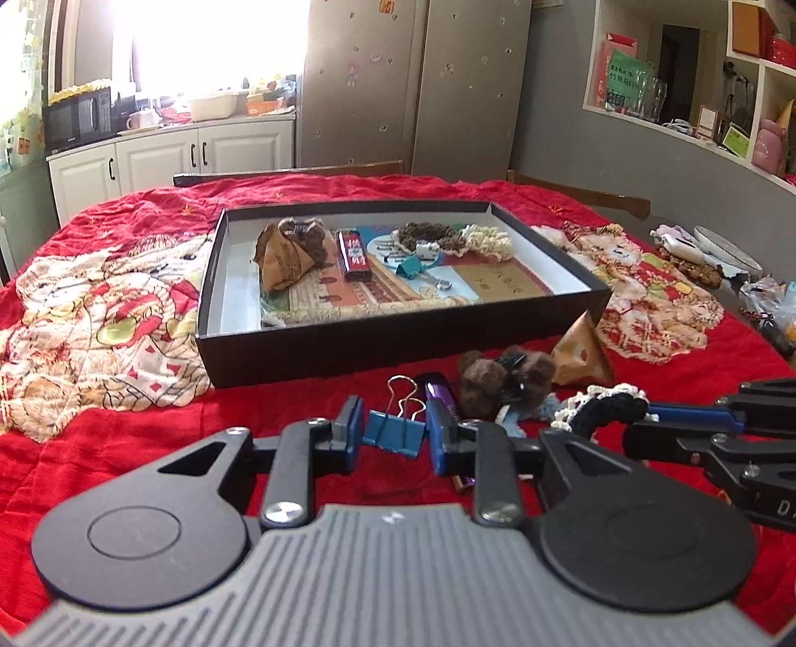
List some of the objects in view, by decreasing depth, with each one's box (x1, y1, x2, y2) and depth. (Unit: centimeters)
gray refrigerator: [297, 0, 531, 182], 124.8 cm
wooden chair: [507, 170, 651, 220], 83.9 cm
wooden chair: [173, 160, 404, 188], 68.4 cm
red small box: [337, 230, 372, 281], 32.1 cm
brown fluffy hair tie: [279, 217, 328, 267], 31.9 cm
brown paper packet: [254, 223, 314, 292], 28.0 cm
brown paper packet: [551, 312, 615, 387], 22.7 cm
brown fluffy hair tie: [458, 346, 555, 421], 19.9 cm
black shallow box: [197, 201, 611, 388], 19.5 cm

